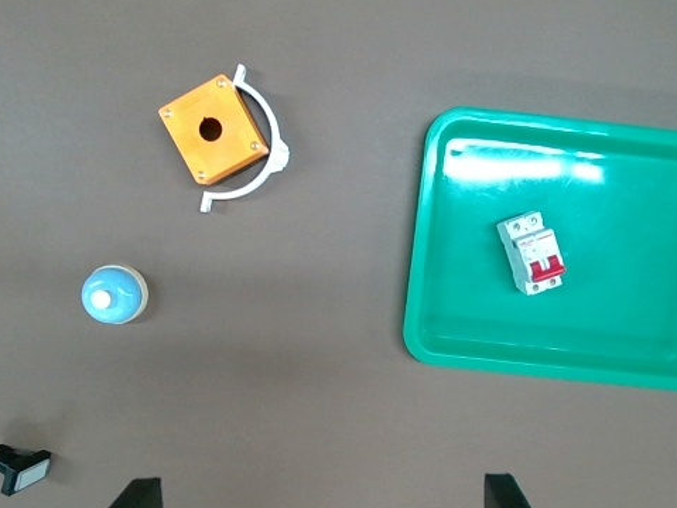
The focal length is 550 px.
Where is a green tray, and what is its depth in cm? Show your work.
Location: (643, 205)
Edges: (565, 377), (593, 121)
Apparent size = √((593 − 565)² + (377 − 121)²) = 258 px
True size ≈ 26.3 cm
Distance from the camera = focal length × true size ÷ apparent size = 550 × 26.3 ÷ 258 = 56.1 cm
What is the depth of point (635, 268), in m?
0.58
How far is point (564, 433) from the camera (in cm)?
61.4
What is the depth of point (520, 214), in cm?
57.4
